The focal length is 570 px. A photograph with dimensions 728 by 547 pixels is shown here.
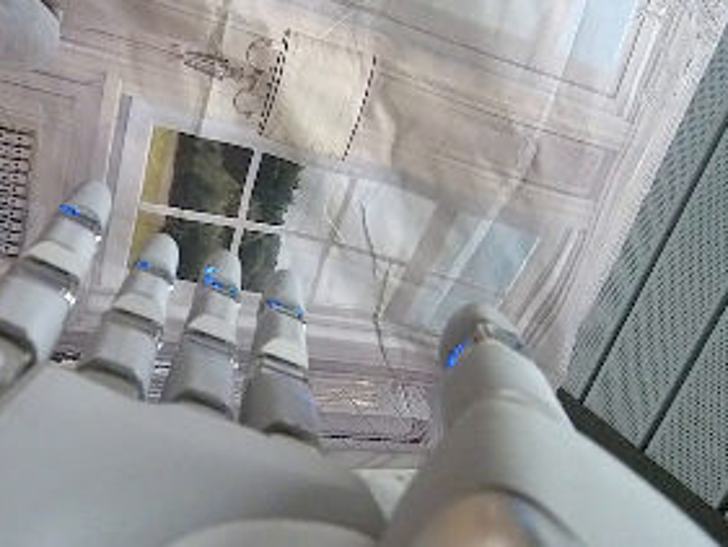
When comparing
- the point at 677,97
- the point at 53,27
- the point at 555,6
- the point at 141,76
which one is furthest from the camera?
the point at 677,97

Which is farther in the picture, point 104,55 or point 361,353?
point 361,353

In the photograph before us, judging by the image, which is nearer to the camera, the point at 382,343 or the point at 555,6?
the point at 555,6

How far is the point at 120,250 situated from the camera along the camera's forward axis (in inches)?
24.83

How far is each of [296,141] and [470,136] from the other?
0.658 ft

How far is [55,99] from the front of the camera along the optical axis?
54.9cm

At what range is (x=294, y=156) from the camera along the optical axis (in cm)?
67.7

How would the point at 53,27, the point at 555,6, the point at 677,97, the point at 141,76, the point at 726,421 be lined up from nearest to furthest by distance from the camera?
1. the point at 53,27
2. the point at 141,76
3. the point at 555,6
4. the point at 677,97
5. the point at 726,421

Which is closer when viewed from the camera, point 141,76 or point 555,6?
point 141,76

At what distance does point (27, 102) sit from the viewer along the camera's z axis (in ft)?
1.762

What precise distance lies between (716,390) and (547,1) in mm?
1105

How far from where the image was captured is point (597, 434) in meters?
1.677

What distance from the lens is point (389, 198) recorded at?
74.2 centimetres

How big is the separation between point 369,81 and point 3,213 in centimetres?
43.1

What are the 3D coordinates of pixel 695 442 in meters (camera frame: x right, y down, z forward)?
(0.704, 0.346, 1.482)

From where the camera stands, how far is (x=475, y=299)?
82.9 cm

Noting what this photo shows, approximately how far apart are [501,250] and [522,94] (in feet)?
0.601

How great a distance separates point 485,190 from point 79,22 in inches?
19.58

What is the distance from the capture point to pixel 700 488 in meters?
1.452

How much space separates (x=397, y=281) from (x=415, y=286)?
2.6cm

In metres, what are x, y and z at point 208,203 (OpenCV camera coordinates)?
(-0.188, -0.077, 0.661)

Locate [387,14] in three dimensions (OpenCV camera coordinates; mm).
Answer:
(18, -255, 635)

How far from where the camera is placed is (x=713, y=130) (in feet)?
5.289
